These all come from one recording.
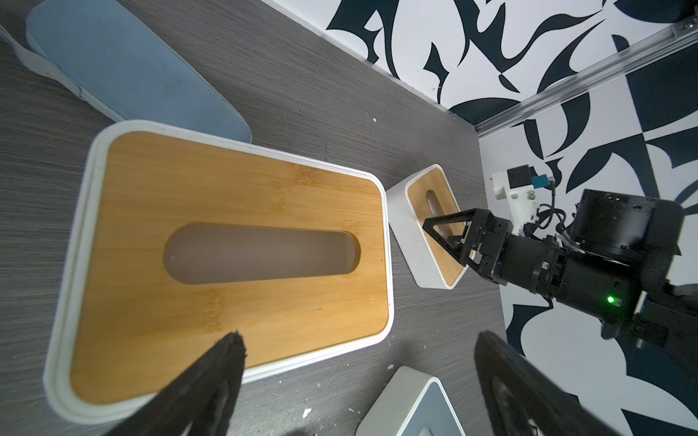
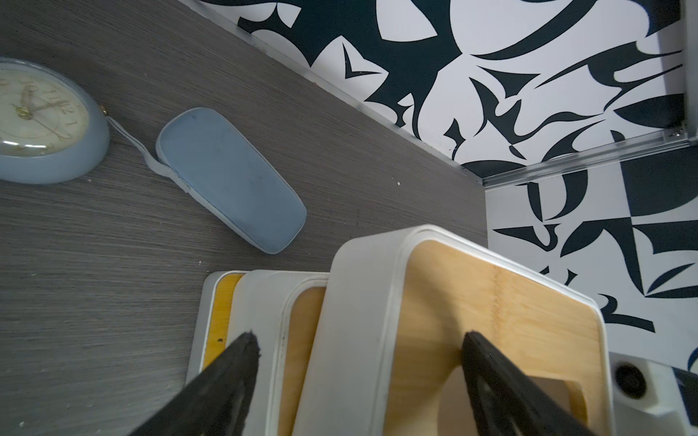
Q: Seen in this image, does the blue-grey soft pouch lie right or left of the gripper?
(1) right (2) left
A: (2) left
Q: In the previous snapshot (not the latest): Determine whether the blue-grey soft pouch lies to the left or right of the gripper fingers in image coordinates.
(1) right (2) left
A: (2) left
